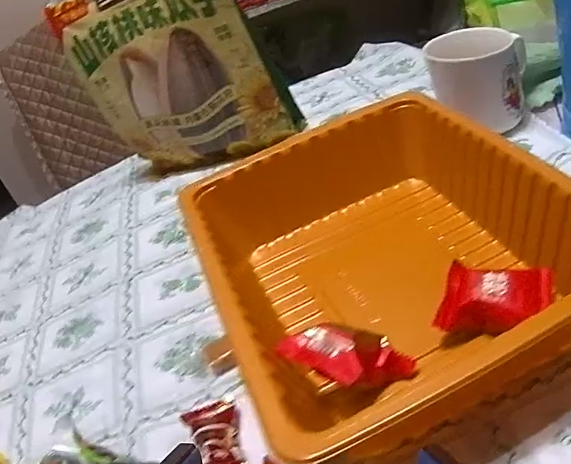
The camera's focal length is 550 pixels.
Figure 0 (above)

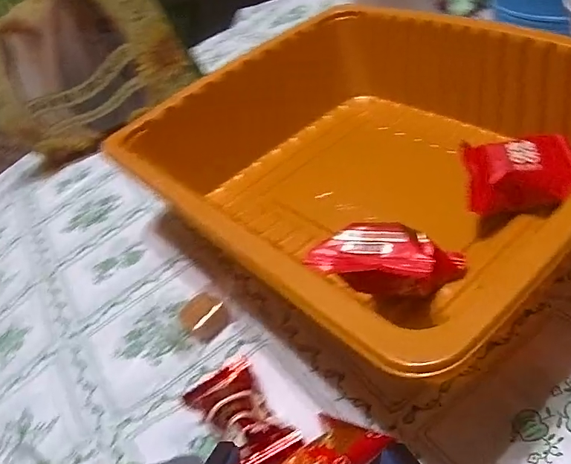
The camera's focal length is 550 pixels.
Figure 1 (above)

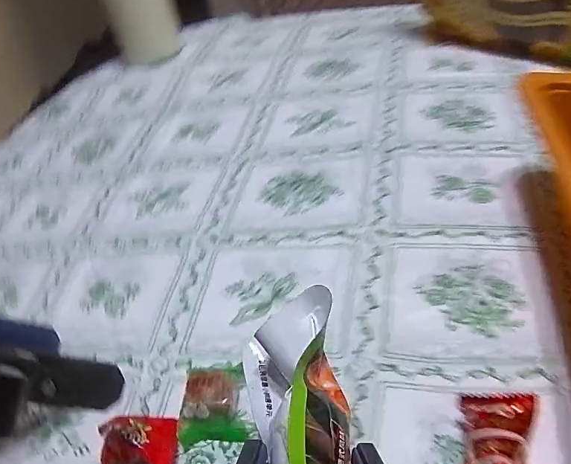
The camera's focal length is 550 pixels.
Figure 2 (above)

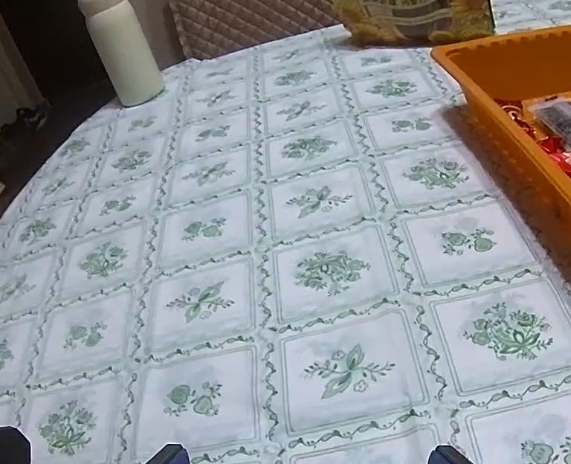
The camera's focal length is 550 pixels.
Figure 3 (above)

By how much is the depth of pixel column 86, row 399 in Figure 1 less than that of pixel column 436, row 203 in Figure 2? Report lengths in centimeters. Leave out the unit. 4.4
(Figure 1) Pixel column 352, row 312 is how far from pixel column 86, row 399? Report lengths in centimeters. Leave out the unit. 17.3
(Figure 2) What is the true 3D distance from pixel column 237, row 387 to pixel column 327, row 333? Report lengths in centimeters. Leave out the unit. 5.0
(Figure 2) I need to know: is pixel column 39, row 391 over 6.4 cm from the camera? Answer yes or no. Yes
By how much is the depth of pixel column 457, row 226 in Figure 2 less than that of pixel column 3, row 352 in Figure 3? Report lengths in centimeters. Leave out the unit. 13.9
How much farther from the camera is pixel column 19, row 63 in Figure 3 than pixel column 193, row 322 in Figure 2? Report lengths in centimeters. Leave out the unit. 273.5
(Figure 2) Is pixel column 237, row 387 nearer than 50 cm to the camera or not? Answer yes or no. Yes
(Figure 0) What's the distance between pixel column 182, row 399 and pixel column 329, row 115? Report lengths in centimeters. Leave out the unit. 37.9
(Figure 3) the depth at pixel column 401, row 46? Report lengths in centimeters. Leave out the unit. 67.0
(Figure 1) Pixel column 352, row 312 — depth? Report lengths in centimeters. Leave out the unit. 16.7
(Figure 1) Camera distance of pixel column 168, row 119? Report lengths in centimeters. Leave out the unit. 34.7
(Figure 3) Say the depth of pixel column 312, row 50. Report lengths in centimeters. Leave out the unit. 72.4
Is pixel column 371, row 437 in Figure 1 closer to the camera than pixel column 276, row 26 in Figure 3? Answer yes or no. Yes
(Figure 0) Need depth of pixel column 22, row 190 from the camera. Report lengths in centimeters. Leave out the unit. 151.3
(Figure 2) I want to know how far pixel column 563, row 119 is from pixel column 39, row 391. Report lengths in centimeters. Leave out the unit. 28.3
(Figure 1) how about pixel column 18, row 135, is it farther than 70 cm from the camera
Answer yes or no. No
